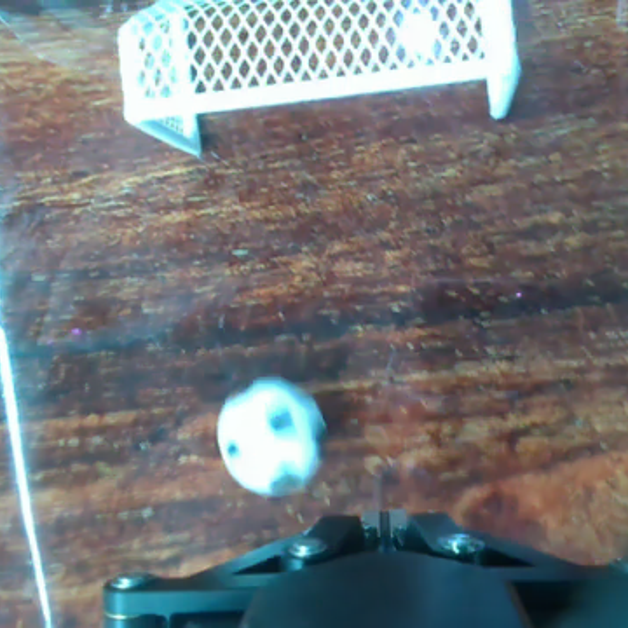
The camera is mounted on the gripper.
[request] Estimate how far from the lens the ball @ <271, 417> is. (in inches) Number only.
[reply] 10.7
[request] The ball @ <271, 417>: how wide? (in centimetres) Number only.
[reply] 3.6
